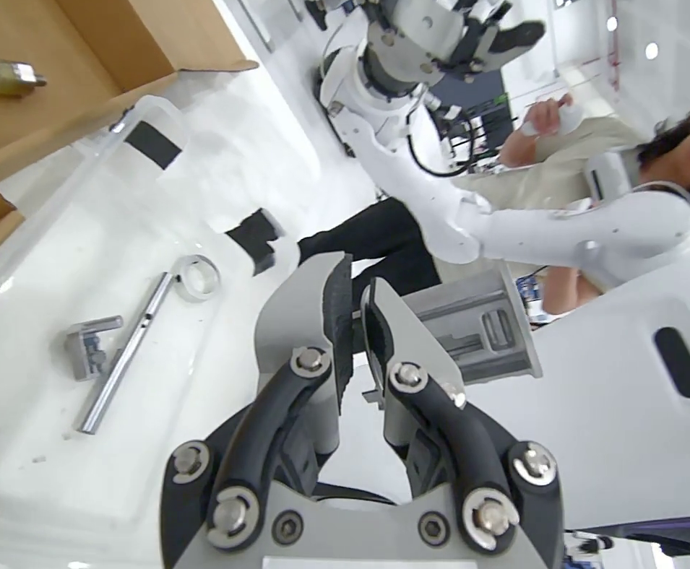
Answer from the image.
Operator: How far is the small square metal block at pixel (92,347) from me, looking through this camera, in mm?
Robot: 265
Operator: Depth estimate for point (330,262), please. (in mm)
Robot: 124
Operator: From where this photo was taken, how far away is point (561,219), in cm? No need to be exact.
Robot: 51
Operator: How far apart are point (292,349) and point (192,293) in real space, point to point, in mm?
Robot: 294
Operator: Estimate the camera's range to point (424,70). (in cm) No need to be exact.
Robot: 28
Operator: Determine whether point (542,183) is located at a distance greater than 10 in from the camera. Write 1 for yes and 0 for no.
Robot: 1
